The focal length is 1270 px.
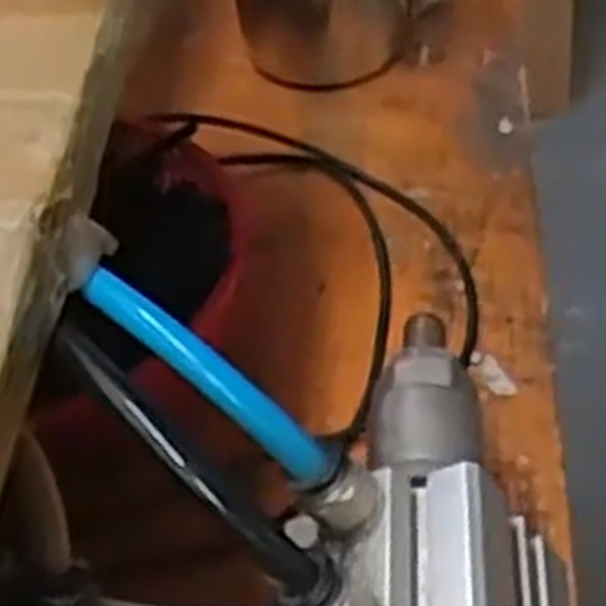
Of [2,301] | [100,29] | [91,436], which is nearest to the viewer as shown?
[2,301]

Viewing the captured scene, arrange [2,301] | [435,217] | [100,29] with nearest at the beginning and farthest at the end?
[2,301], [100,29], [435,217]

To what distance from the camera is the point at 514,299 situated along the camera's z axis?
16.84 inches

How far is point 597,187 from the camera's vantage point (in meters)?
1.559

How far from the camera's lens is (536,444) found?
0.388 meters

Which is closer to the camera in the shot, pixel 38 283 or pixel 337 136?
pixel 38 283

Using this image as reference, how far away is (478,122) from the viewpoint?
0.497 m

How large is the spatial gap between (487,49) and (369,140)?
7.7cm

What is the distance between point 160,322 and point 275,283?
0.177m

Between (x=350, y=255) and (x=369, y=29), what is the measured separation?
0.372ft

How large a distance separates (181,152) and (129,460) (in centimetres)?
12.0

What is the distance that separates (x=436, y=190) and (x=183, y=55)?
142 millimetres

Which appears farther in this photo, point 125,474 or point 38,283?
point 125,474

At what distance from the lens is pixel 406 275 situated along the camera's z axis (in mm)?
446

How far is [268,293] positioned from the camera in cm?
43.1

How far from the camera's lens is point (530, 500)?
375 mm

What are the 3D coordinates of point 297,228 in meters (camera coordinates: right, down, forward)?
(-0.002, -0.027, 0.463)

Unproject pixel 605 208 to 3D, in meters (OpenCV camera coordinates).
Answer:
(0.374, -0.117, 1.551)

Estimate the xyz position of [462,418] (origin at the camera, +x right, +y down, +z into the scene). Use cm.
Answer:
(3.9, 2.8, 30.9)

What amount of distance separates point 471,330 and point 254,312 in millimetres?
72

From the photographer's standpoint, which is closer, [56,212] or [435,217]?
[56,212]

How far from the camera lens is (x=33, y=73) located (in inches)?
11.63

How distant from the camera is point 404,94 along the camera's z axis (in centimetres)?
50.8
